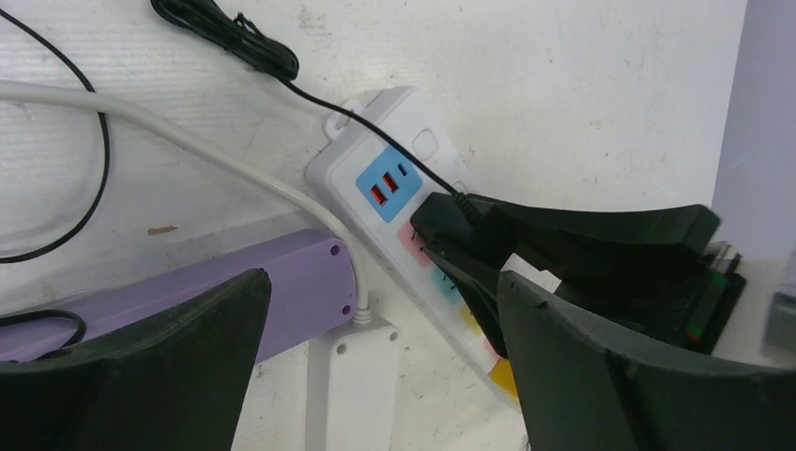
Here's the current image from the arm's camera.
Question: In the image, should the white power strip at [369, 185] move up or down to reach the purple power strip at [305, 258]?
Answer: down

Question: which way from the jaws is the white power strip at [369, 185] in the image, right or left?
Answer: left

Question: Horizontally, is the gripper to the left or right of the purple power strip at [305, 258] in the frame?
Answer: right

